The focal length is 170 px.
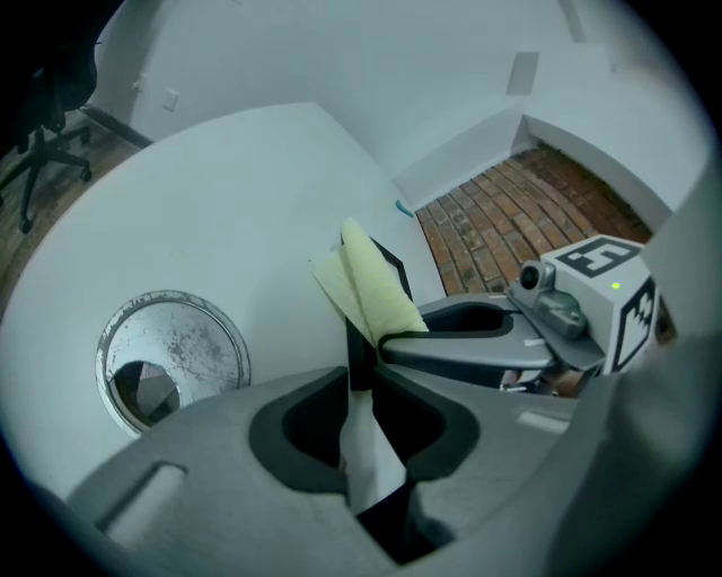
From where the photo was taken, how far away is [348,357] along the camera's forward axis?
11.3 centimetres

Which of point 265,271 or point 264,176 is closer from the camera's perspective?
point 265,271

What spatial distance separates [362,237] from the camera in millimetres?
104

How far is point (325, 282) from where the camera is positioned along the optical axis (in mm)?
124

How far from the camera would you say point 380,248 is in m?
0.202

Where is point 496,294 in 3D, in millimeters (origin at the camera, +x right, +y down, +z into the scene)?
(119, 9, 126)

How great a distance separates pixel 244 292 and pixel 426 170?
79.6cm

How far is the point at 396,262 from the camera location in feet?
0.733

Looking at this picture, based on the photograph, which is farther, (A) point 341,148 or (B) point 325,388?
(A) point 341,148

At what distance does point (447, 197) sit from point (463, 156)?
0.635 ft

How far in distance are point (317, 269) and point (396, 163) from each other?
0.698 meters

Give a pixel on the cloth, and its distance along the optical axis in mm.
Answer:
(368, 281), 101 mm

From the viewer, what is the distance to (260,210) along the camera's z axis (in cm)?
10.1

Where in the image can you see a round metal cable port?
(172,357)

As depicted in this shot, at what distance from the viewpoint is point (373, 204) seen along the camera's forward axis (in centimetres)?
29.7

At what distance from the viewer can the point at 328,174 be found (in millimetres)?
206

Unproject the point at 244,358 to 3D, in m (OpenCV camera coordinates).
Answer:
(-0.053, 0.033, 0.064)

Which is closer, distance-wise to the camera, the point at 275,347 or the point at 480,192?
the point at 275,347

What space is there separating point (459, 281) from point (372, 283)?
489 mm
